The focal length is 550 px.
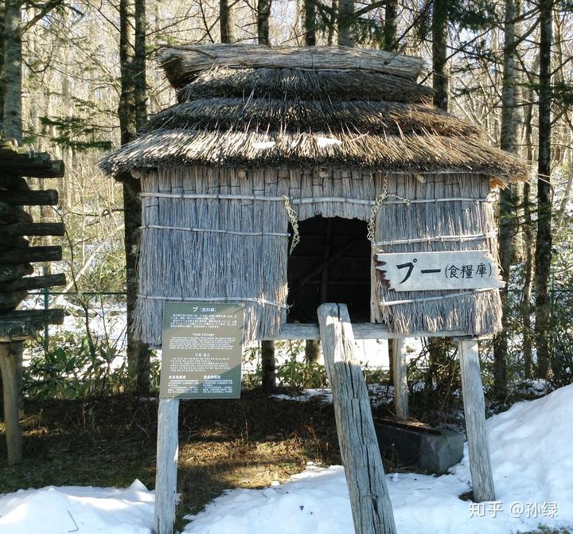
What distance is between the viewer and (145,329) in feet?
15.9

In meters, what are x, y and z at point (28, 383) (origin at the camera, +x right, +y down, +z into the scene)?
(-3.86, 1.75, 8.20)

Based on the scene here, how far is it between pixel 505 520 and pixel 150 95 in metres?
8.60

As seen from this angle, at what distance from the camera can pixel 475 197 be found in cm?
518

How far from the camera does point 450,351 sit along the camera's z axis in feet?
24.9

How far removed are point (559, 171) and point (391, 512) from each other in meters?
20.4

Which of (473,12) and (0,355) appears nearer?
(0,355)

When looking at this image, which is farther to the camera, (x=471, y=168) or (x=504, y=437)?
(x=504, y=437)

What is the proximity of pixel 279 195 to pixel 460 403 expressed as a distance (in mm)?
4467

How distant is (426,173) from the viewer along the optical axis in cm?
506

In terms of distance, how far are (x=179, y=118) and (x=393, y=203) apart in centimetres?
217

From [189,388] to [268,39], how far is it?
6.36 meters

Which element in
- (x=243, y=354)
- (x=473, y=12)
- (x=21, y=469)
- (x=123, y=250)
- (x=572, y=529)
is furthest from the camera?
(x=123, y=250)

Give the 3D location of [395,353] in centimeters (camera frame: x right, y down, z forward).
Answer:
(145, 115, 726)

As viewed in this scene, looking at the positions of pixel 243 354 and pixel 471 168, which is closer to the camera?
pixel 471 168

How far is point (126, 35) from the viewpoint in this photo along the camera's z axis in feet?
27.3

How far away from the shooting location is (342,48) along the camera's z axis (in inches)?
245

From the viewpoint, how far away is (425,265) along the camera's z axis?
16.4 feet

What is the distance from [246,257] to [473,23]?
16.7 feet

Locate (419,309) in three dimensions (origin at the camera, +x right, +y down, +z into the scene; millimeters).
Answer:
(1228, 396, 5059)

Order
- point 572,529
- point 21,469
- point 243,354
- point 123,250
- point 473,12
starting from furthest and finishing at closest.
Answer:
point 123,250 → point 243,354 → point 473,12 → point 21,469 → point 572,529

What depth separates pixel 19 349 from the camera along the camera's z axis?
626cm

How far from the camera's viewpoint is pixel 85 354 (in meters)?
8.66
